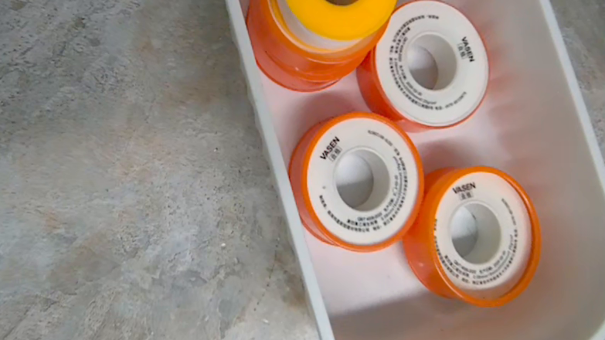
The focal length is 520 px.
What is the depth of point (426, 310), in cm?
29.5
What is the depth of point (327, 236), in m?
0.271
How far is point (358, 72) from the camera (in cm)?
30.9
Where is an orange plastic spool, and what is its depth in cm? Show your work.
Location: (475, 204)
Opposite edges: (416, 219), (539, 251)
Apparent size = √((539 − 416)² + (251 − 219)²) = 127 px
Physical size ≈ 7.2 cm
Depth = focal length × physical size ÷ apparent size = 520 × 7.2 ÷ 127 = 29.5 cm
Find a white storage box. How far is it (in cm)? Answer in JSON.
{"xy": [398, 335], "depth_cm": 28.5}
